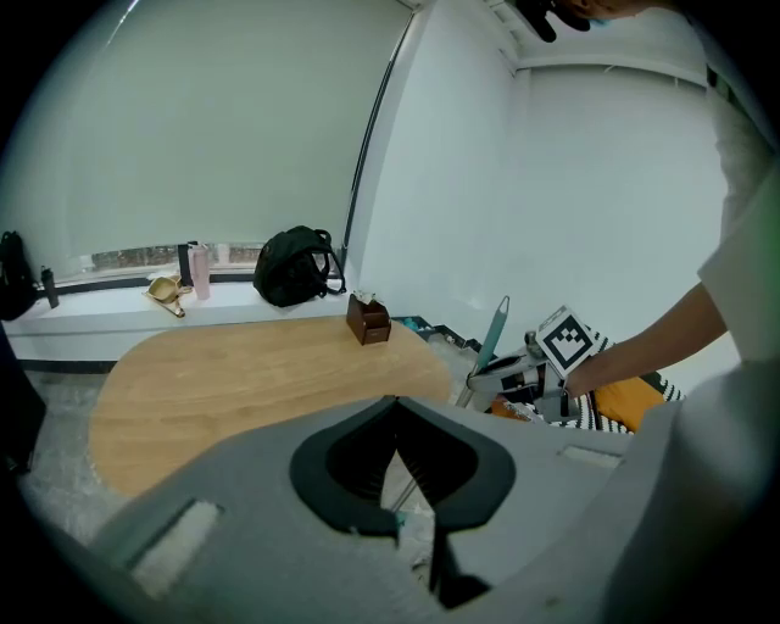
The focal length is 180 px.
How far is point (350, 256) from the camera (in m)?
1.07
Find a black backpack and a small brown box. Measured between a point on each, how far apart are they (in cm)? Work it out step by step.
Black backpack: at (294, 265), depth ≈ 72.9 cm
Small brown box: at (368, 319), depth ≈ 59.0 cm
Difference in the image plane ≈ 41.3 cm
Depth difference = 72.9 − 59.0 = 13.9 cm
Straight-line distance = √(difference in the image plane² + depth difference²) = √(41.3² + 13.9²) = 43.6 cm
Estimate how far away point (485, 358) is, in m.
0.27
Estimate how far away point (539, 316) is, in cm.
115.1
